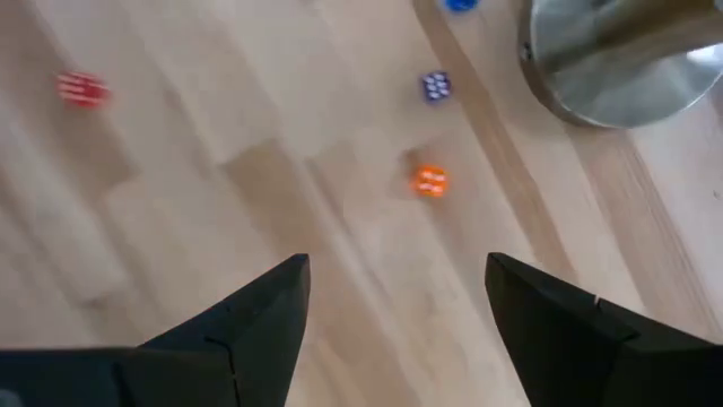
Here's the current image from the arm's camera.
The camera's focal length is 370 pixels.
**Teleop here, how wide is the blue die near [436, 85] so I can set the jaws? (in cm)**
approximately 1.5 cm

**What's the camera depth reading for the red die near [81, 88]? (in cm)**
approximately 19.7 cm

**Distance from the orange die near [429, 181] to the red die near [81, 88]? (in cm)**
approximately 19.5 cm

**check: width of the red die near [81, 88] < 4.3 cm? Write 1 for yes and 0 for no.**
1

